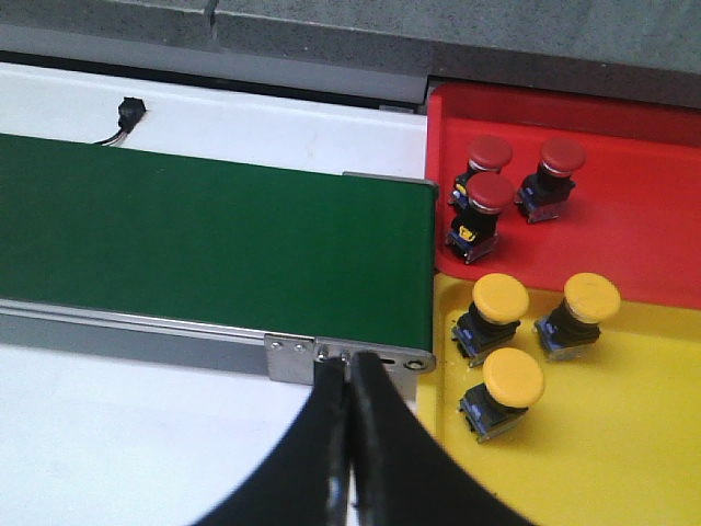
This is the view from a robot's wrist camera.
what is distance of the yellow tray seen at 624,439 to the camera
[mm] 389 mm.
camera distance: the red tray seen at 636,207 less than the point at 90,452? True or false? False.
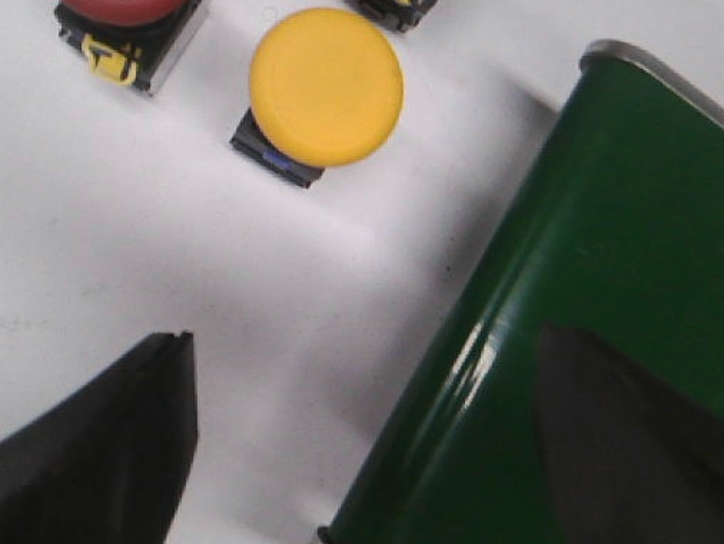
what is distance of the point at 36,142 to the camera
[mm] 222 mm.
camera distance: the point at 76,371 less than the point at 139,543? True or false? False.
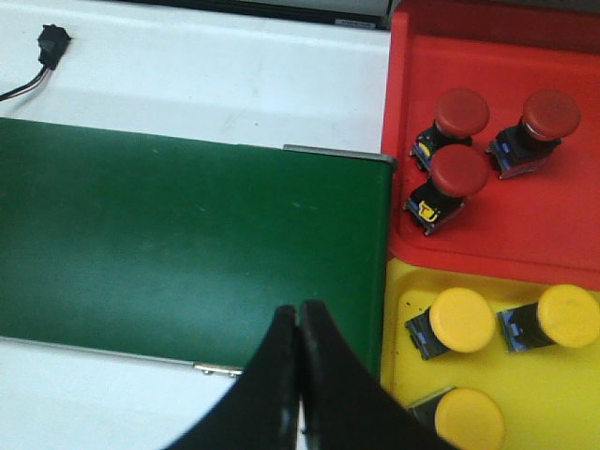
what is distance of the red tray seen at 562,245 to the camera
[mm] 363 mm.
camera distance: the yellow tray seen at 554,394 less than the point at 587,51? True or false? True.
